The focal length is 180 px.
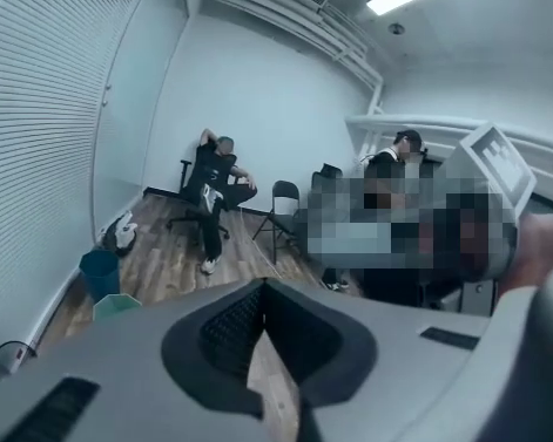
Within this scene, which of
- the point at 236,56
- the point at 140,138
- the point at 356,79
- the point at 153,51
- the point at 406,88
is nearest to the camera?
the point at 153,51

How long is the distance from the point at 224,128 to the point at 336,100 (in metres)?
1.79

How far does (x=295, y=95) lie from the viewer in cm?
207.7

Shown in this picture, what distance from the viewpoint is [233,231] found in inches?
82.90

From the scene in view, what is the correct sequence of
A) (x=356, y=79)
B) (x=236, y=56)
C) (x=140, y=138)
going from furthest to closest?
(x=356, y=79)
(x=236, y=56)
(x=140, y=138)

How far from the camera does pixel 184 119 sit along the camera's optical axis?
5.783 feet

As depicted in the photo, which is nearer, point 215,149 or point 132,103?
point 132,103

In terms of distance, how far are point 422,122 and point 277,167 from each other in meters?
1.94

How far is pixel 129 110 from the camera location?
38.67 inches

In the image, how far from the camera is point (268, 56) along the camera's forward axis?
5.631 ft

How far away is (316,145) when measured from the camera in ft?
8.27

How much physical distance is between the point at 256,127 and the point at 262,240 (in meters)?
1.50

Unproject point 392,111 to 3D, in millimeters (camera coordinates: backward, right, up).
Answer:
(-2111, 1810, 1593)

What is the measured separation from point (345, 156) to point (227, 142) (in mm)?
2016

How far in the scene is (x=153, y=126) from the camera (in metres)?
1.66

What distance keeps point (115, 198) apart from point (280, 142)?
82.10 inches

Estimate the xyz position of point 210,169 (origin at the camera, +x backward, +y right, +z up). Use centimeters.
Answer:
(-169.6, -68.4, 52.8)

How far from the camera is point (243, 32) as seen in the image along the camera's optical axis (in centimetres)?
145.9

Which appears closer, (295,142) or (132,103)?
(132,103)

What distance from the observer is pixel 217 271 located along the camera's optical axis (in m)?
1.44

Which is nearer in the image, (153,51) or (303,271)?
(153,51)

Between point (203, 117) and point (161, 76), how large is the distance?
700 millimetres

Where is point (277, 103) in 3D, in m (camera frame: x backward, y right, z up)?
(-2.059, 0.033, 1.581)
